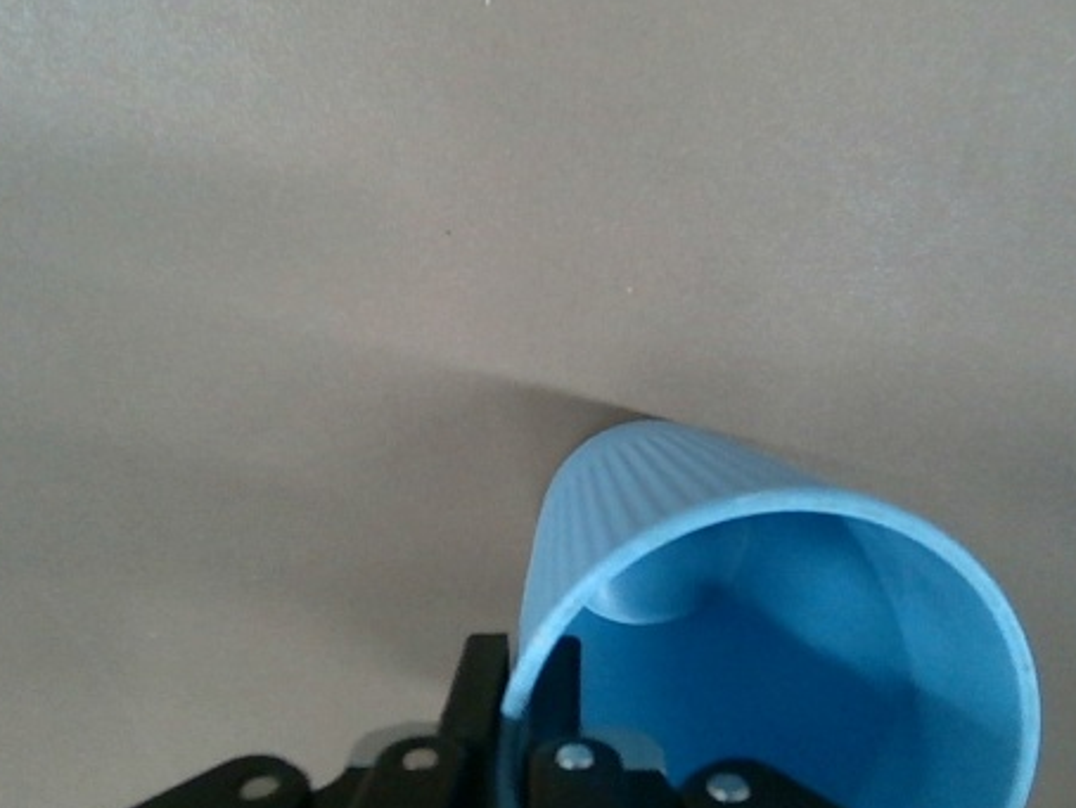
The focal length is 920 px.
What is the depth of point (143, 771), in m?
0.23
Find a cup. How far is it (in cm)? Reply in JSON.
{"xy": [809, 681], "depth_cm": 18.9}
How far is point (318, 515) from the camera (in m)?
0.23
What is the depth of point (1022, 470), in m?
0.23
